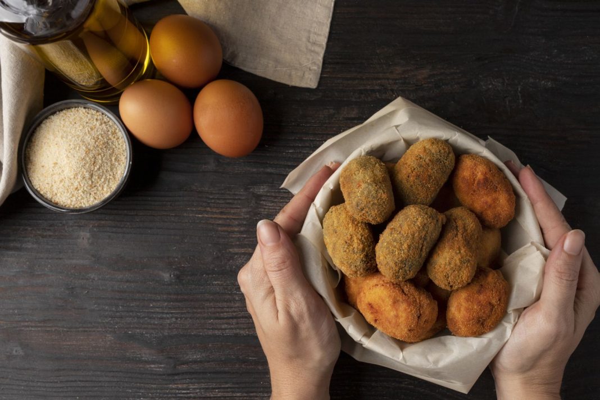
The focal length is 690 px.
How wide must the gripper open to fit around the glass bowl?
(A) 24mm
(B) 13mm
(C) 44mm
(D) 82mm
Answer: (D) 82mm
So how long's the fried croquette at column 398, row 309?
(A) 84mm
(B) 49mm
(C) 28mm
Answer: (B) 49mm
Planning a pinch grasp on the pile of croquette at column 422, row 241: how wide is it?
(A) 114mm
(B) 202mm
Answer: (A) 114mm
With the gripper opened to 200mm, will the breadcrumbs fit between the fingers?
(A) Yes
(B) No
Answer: (A) Yes
